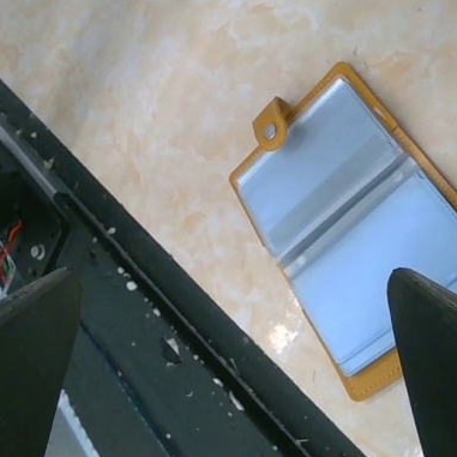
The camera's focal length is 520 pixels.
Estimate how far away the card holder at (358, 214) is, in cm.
28.0
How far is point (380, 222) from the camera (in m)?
0.264
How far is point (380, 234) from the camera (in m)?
0.263
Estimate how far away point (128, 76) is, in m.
0.436
